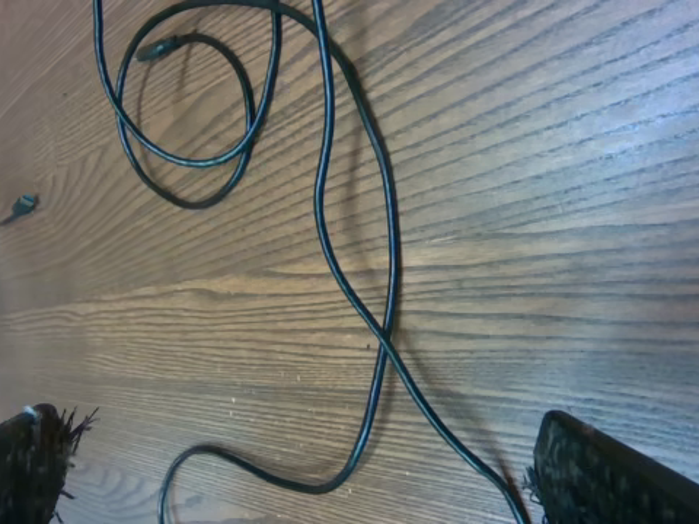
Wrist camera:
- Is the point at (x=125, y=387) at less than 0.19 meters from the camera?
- no
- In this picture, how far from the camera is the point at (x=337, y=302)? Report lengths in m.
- 0.261 meters
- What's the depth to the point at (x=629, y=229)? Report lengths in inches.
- 7.3 inches
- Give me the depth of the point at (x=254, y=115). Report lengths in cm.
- 27.6 centimeters
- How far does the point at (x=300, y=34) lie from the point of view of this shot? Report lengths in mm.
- 251 millimeters
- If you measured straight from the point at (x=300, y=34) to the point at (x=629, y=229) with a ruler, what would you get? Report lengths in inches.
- 7.2 inches
